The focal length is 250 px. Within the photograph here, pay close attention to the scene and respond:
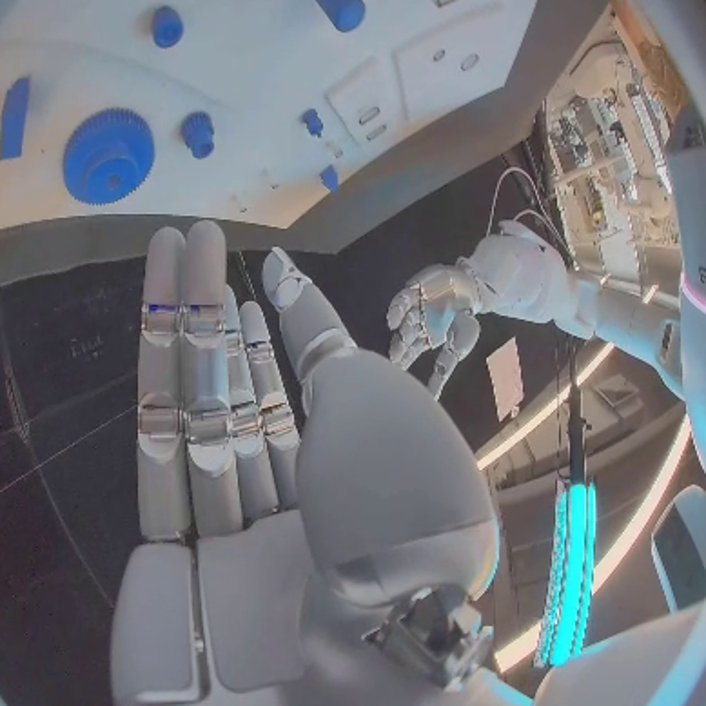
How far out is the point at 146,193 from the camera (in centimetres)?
13.4

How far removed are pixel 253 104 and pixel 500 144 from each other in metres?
0.623

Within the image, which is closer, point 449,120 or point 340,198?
point 449,120

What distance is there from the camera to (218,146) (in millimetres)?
149

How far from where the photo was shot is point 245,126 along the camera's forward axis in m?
0.150

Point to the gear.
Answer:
[109,155]

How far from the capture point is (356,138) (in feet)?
0.803

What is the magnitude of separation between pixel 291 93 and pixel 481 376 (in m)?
1.265

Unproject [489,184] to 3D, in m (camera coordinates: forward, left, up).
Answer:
(0.644, -0.434, 0.418)

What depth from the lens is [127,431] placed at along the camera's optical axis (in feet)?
1.477

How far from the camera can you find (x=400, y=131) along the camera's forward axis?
0.892 feet

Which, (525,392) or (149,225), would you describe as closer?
(149,225)

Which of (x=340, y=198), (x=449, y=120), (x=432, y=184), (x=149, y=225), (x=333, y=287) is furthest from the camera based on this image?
(x=333, y=287)

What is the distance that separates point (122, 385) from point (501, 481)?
13.750 feet

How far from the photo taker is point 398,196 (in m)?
0.565

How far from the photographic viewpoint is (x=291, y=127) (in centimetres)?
18.2

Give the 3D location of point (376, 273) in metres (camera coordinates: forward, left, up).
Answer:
(0.999, -0.100, 0.264)

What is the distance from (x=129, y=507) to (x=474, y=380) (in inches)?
55.74
